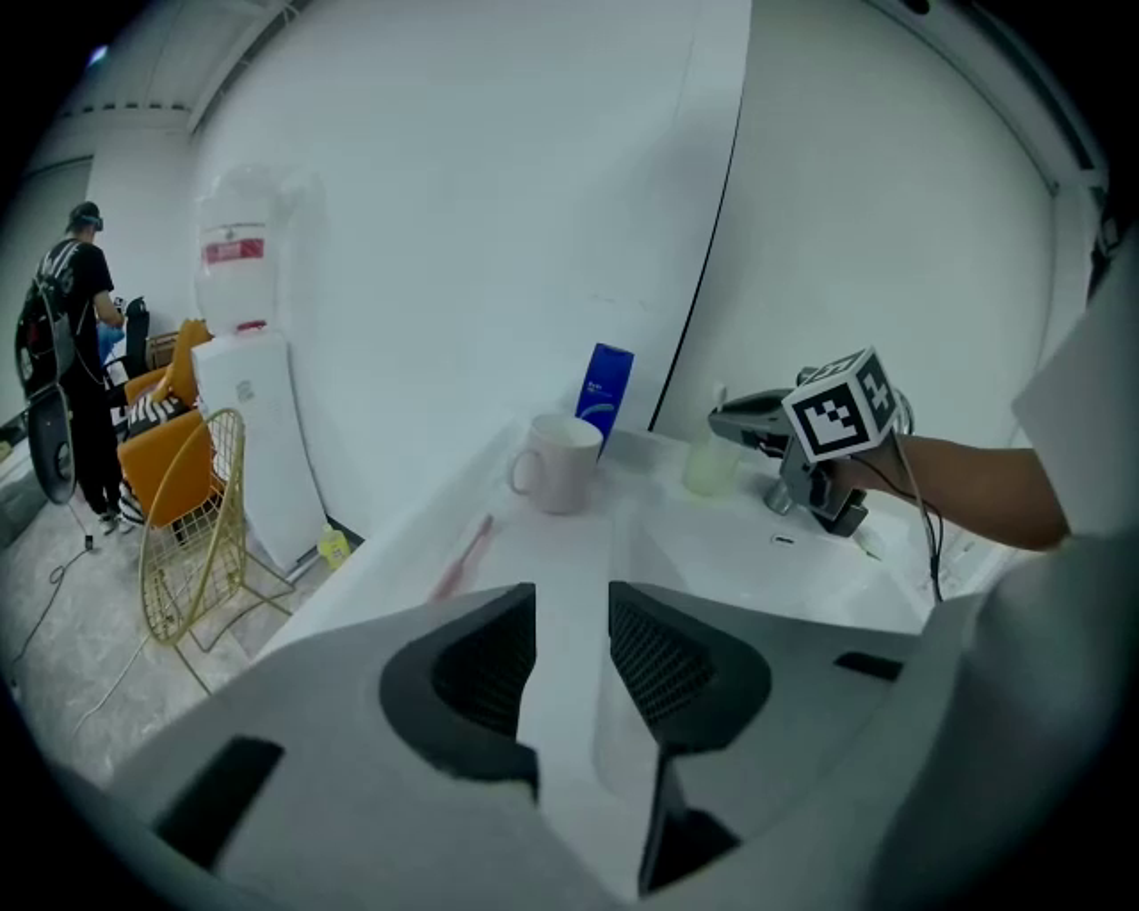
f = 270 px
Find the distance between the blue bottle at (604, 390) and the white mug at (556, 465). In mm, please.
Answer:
Approximately 129 mm.
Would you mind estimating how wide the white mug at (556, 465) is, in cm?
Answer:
Probably around 8 cm.
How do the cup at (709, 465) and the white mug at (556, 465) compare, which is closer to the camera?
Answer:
The white mug is closer to the camera.
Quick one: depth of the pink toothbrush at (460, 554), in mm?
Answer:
About 221 mm.
